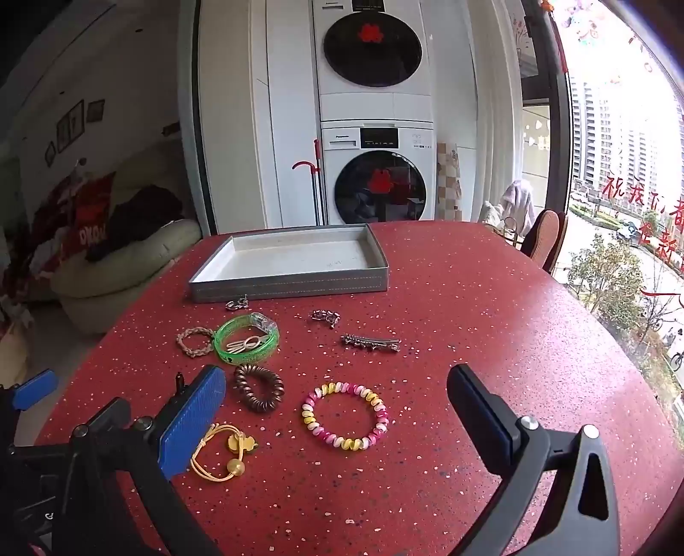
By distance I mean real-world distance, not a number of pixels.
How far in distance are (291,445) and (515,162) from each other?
1.302 meters

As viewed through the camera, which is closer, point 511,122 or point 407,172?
point 511,122

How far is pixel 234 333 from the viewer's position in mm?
301

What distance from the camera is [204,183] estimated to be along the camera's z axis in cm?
105.9

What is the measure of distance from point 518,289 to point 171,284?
0.614 meters

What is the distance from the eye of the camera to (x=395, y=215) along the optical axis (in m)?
1.383

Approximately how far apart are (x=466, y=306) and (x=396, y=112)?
1.212 m

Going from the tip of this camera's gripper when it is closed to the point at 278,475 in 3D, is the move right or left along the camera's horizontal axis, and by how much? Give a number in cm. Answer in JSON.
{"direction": "left", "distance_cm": 4.3}

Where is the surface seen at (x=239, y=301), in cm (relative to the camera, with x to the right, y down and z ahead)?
(-13.3, 1.3, 35.1)

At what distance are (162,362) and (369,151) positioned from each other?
130.2 centimetres

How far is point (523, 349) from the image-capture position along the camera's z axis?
9.37 inches

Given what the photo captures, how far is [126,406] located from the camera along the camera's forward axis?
0.436ft

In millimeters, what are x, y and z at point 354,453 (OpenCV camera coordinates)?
(15, 120, 171)

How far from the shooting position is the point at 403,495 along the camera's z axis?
136 millimetres

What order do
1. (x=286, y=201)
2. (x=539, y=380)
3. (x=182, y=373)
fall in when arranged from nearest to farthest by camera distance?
(x=539, y=380) → (x=182, y=373) → (x=286, y=201)

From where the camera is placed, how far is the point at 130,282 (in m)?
0.894

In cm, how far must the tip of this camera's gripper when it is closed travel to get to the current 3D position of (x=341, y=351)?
14.2

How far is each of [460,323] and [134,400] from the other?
0.386 metres

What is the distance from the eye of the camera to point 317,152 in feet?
3.478

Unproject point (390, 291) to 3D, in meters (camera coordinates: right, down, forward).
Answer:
(0.078, -0.001, 0.363)

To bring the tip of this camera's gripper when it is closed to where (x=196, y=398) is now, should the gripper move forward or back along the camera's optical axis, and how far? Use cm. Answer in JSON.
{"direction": "back", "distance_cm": 4.8}

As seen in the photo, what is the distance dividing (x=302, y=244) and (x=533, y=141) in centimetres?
180.8

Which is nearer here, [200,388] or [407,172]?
[200,388]

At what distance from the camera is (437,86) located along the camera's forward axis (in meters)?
1.099

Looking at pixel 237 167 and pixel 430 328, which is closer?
pixel 430 328

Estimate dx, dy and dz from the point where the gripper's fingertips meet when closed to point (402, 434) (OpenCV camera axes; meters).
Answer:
(0.052, 0.075, 0.051)

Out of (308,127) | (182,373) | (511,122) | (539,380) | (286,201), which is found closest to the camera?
(539,380)
